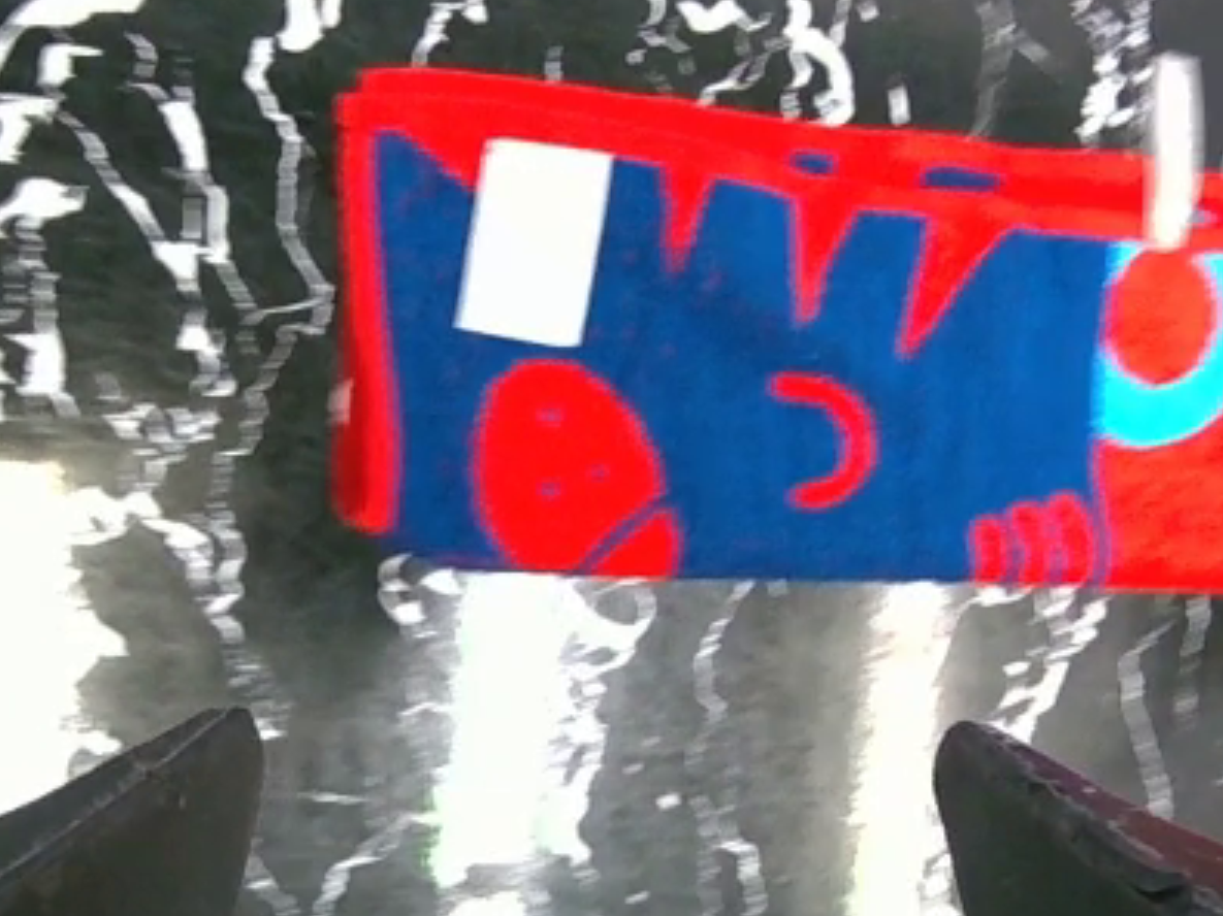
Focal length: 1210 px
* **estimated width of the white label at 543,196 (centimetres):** 3.3
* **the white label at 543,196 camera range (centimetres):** 31.6
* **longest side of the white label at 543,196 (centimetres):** 5.1
